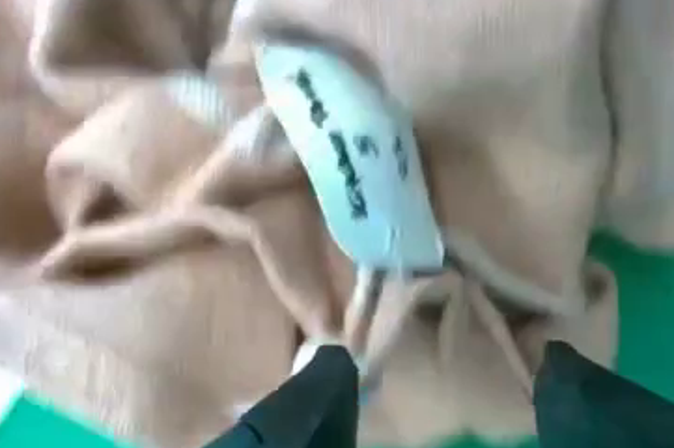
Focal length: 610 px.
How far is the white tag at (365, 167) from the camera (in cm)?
11.4
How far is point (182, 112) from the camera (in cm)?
13.8
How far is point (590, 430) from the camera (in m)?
0.082
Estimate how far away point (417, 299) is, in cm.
12.4
